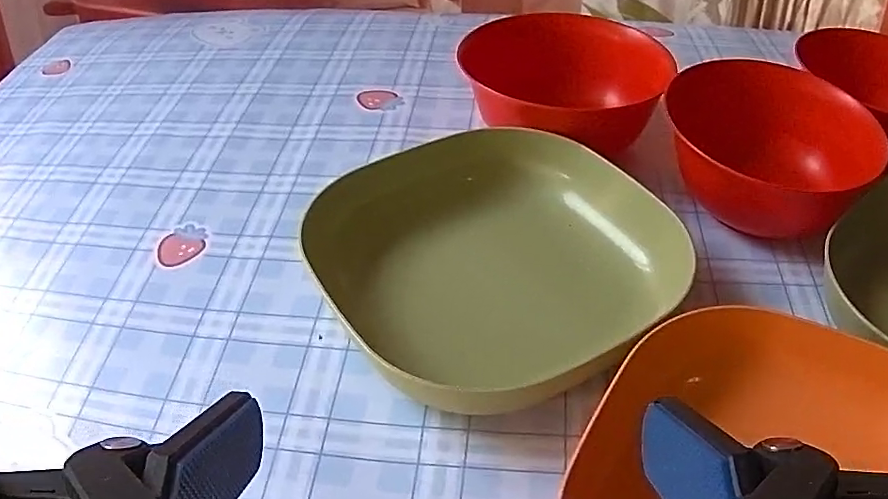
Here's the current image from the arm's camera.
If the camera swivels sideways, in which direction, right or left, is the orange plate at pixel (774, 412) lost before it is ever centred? left
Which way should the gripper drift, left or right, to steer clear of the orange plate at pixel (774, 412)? left
